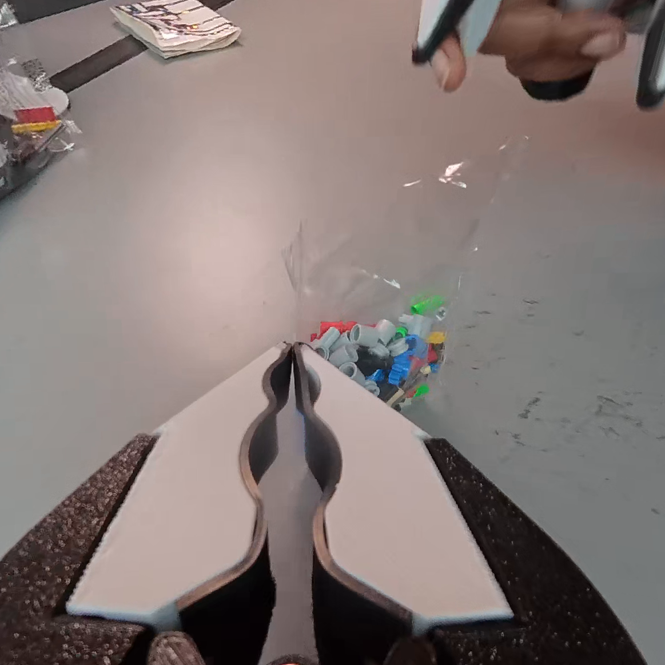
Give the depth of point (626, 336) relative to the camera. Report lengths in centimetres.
approx. 26.4 centimetres
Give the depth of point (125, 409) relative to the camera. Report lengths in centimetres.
approx. 19.8 centimetres
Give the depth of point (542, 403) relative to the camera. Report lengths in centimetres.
approx. 22.7 centimetres
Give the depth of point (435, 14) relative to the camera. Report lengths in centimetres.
approx. 16.2 centimetres
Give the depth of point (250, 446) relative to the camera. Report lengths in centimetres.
approx. 9.1 centimetres
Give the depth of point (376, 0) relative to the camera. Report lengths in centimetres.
approx. 56.7 centimetres
